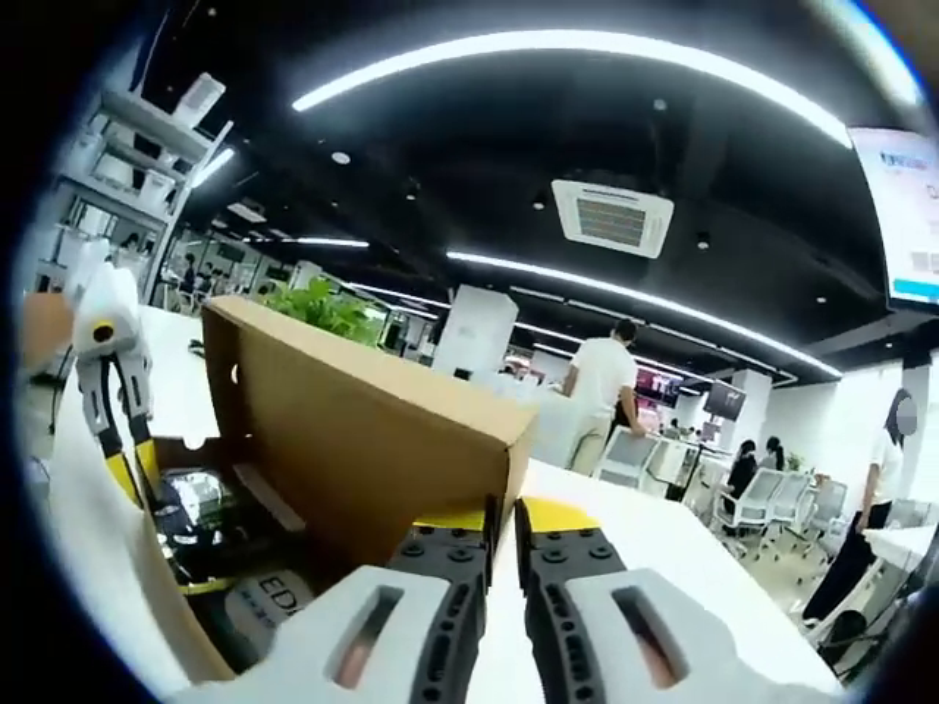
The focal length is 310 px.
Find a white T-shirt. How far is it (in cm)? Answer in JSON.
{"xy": [605, 363], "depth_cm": 214.1}
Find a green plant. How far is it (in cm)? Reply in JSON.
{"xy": [338, 314], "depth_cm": 70.1}
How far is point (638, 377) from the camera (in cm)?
318.4
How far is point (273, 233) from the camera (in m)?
4.47
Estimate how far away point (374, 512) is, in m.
0.17
